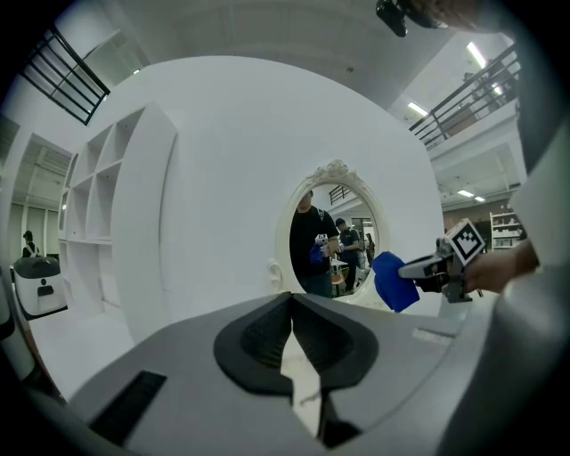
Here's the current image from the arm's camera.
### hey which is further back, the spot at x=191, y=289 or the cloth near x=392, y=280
I think the spot at x=191, y=289.

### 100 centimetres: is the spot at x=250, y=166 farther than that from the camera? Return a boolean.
False

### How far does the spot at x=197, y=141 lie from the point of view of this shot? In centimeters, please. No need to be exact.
Looks like 57 centimetres.

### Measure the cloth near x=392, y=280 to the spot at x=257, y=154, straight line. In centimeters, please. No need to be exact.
I get 69 centimetres.

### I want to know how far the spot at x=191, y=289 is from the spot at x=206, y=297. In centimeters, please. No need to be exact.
The distance is about 8 centimetres.

